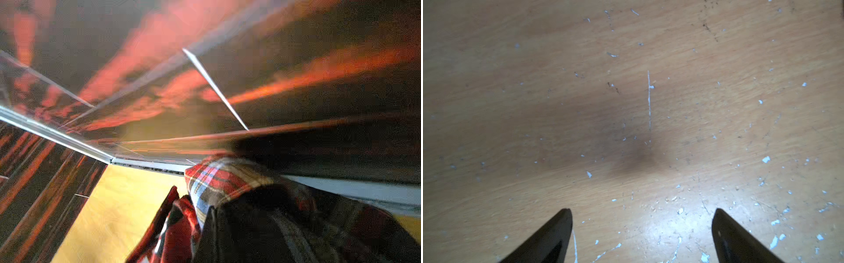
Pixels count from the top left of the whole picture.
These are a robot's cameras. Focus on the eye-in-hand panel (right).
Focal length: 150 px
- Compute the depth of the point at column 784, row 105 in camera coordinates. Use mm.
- 156mm
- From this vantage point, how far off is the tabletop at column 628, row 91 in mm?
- 163mm
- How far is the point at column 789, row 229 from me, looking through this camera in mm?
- 155mm
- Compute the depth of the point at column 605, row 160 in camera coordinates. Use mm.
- 163mm
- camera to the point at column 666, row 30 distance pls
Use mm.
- 162mm
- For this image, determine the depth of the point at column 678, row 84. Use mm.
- 161mm
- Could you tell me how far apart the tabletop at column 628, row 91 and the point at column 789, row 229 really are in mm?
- 219mm
